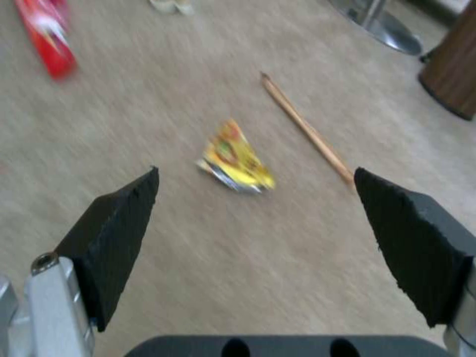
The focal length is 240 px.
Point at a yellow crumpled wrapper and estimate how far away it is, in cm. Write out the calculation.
Pixel: (237, 158)
Edges: (216, 178), (254, 152)
Size in the image = √((254 - 216)² + (178 - 152)²) = 46 px
Actual size ≈ 6.6 cm
Distance from the camera = focal length × actual size / size in the image = 240 × 6.6 / 46 = 34.4 cm
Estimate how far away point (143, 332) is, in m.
0.239
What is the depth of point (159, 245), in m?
0.288
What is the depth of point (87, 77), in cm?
39.3
